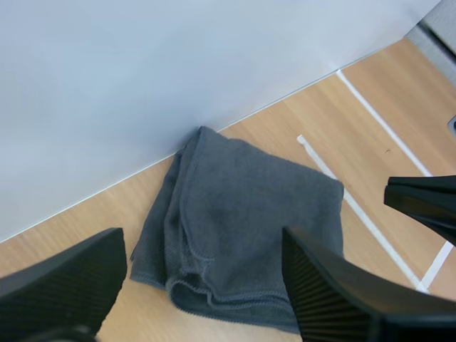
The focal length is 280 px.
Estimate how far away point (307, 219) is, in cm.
30.9
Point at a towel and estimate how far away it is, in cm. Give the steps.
Position in the image: (239, 228)
Opposite edges: (211, 317), (278, 157)
Size in the image = √((278 − 211)² + (317 − 157)²) = 173 px
True size ≈ 18.2 cm
Distance from the camera = focal length × true size / size in the image = 280 × 18.2 / 173 = 29.5 cm
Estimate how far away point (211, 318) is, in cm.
25.1
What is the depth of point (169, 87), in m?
0.186
